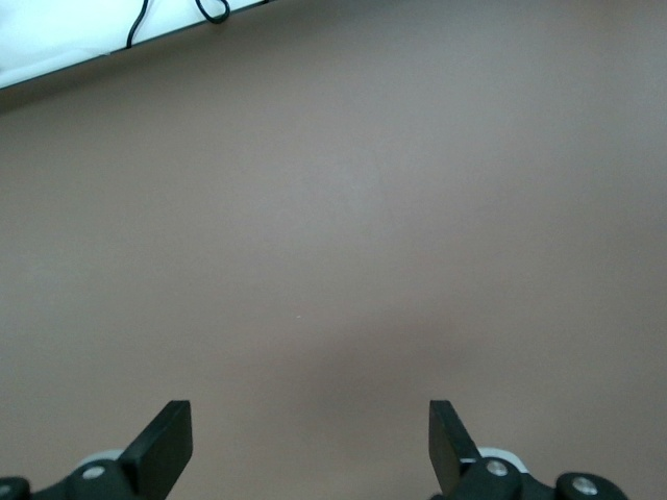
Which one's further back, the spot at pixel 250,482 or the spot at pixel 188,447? the spot at pixel 250,482
